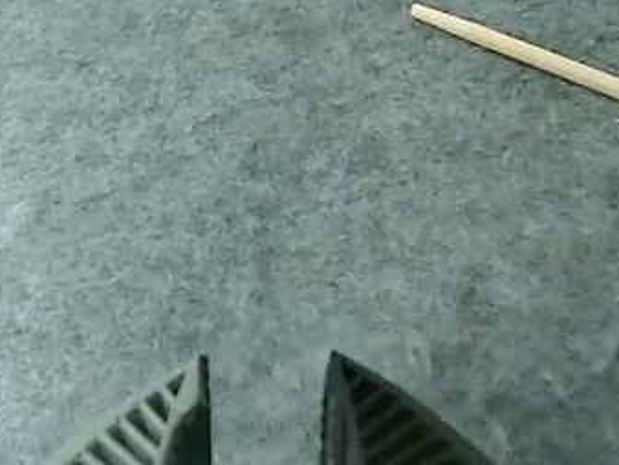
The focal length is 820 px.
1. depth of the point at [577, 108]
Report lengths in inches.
Approx. 9.9 inches
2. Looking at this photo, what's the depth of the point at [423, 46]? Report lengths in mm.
Approx. 275 millimeters
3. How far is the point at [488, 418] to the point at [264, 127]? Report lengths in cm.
Approx. 11.6 centimeters
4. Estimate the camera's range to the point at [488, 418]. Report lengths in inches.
Approx. 8.2 inches
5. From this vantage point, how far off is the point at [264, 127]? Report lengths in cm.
Approx. 26.7 centimeters
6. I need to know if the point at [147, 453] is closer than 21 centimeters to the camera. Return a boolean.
True
